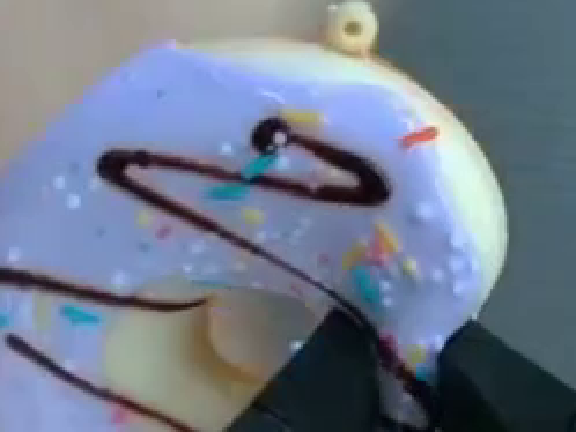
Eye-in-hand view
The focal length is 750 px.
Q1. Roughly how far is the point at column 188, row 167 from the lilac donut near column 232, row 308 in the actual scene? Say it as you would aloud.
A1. two centimetres

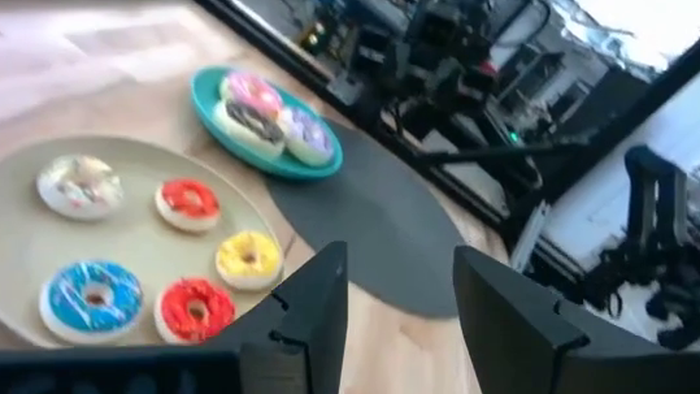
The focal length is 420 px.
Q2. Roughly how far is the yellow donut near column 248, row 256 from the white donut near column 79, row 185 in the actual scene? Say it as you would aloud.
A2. eleven centimetres

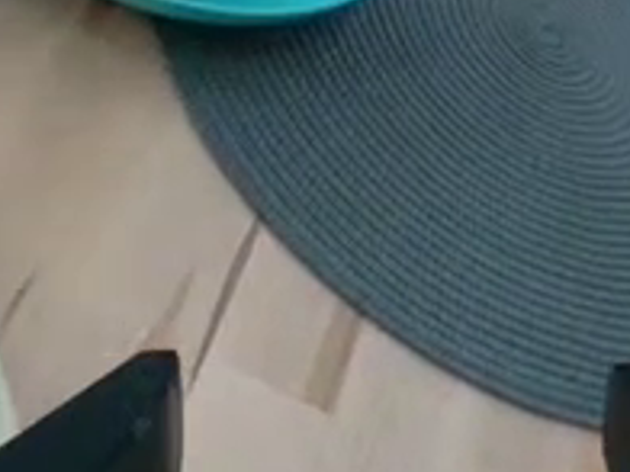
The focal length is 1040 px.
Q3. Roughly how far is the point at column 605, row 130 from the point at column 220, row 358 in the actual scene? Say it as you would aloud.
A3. twenty-one centimetres

